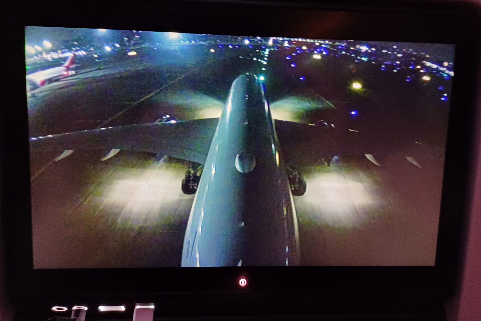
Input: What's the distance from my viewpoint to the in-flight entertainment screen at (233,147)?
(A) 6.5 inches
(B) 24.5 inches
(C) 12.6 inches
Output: (C)
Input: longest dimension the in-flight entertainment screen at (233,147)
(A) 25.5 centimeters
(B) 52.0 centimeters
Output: (A)
